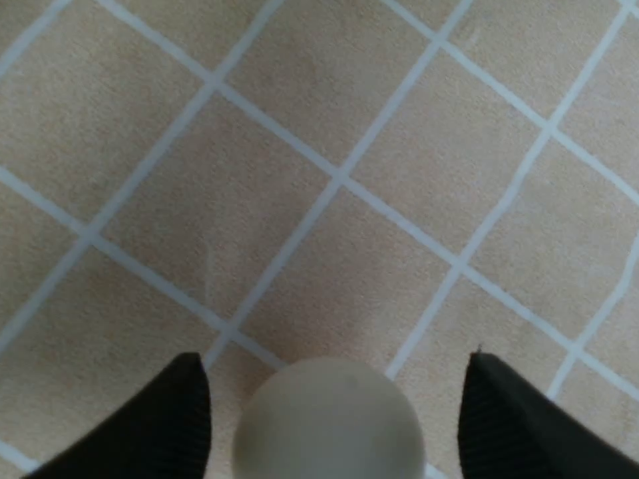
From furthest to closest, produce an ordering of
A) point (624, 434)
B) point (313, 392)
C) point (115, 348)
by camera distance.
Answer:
point (624, 434) → point (115, 348) → point (313, 392)

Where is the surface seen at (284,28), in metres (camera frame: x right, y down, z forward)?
(-0.009, -0.055, 0.157)

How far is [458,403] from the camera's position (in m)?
0.15

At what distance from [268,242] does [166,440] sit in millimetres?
66

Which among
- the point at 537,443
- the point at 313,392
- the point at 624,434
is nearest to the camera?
the point at 537,443

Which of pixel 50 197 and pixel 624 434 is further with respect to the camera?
pixel 624 434

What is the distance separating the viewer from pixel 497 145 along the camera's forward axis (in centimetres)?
16.4

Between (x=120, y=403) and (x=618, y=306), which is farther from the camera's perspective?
(x=618, y=306)

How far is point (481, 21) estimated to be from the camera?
0.17 meters

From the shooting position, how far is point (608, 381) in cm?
15.9

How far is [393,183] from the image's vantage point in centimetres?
15.6

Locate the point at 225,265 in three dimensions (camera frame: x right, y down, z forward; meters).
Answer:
(-0.022, 0.006, 0.143)

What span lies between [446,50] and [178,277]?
3.73 inches

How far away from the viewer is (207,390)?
0.357ft

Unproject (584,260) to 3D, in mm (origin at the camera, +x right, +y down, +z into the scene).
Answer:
(72, 6, 163)

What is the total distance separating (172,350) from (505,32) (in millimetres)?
125

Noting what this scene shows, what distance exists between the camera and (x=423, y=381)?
0.488 feet

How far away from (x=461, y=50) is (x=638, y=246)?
73 millimetres

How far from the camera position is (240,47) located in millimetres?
153

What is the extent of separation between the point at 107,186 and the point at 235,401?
58mm

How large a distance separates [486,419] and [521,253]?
0.228ft

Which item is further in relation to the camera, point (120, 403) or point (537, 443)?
point (120, 403)

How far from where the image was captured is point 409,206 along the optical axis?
0.16 m
